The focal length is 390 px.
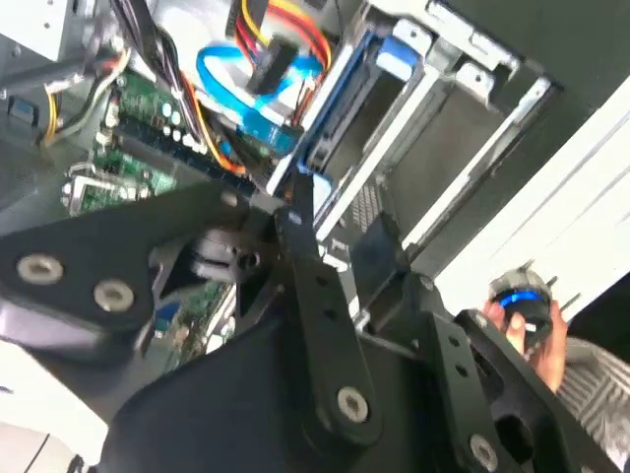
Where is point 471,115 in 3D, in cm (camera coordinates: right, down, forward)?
(10.3, -7.7, 25.3)

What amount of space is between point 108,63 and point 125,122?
0.05m

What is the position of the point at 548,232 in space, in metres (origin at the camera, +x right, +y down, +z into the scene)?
(0.241, -0.003, 0.395)

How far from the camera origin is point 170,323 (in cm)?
45.0

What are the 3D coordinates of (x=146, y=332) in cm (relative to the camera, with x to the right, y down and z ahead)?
(-2.8, 1.7, 6.6)

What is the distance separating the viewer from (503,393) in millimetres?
98

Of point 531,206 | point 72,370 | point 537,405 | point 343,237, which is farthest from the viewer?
point 531,206

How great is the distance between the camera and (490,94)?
0.580ft

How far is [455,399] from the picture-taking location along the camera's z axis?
7.3 cm

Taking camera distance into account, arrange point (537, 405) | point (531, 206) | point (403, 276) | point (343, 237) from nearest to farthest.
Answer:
1. point (537, 405)
2. point (403, 276)
3. point (343, 237)
4. point (531, 206)

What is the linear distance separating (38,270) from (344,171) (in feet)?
0.54

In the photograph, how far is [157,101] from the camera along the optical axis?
0.33m

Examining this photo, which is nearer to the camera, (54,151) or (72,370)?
(72,370)

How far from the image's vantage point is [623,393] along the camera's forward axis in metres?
0.57

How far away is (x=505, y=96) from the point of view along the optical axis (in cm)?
16.9

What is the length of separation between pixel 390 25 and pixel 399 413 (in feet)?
0.51

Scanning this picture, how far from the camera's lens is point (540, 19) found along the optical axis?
14.8 centimetres

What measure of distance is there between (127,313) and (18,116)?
0.39m

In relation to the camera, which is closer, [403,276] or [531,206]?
[403,276]

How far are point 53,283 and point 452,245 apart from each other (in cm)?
18.3

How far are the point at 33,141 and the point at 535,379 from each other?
410 millimetres

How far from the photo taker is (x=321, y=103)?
197mm

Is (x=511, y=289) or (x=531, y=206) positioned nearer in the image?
(x=531, y=206)
